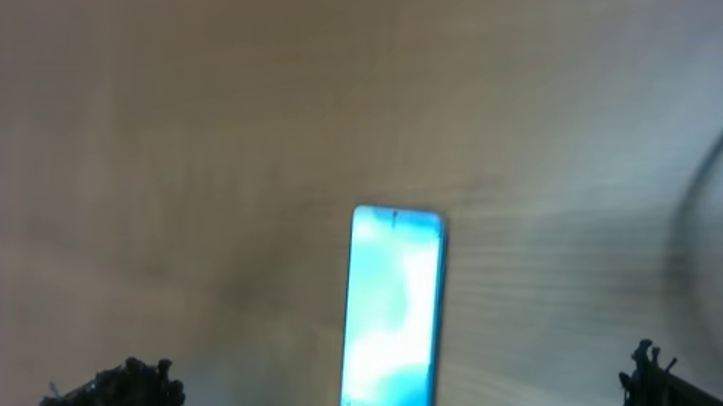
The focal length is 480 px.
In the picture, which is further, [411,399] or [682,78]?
[411,399]

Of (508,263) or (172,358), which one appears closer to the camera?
(508,263)

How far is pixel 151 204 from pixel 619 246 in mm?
461

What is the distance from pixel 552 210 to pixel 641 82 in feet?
0.298

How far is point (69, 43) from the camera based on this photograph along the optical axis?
65.7 centimetres

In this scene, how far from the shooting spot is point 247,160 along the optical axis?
0.452m

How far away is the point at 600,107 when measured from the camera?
0.280 meters

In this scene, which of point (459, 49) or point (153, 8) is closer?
point (459, 49)

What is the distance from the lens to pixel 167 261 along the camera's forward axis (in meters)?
0.511

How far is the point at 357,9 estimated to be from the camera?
15.32 inches

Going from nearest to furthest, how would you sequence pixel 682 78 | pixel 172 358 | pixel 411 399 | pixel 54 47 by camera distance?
pixel 682 78 < pixel 411 399 < pixel 172 358 < pixel 54 47

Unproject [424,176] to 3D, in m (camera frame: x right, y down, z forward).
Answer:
(0.047, -0.019, 0.346)

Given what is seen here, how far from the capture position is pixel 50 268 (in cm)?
65.0

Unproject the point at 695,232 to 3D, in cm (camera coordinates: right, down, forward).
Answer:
(18.6, 1.6, 24.8)

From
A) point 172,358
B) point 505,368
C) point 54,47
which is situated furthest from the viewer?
point 54,47

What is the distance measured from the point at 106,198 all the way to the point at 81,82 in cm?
16.5

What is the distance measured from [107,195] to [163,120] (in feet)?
0.423

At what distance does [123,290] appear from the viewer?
0.553 meters

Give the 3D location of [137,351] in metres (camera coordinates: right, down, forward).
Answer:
(-0.243, 0.162, 0.533)

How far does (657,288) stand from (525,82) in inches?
5.91

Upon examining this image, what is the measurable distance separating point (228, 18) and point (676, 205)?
0.422m

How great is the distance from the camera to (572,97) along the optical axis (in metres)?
0.290

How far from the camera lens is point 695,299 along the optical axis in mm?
246
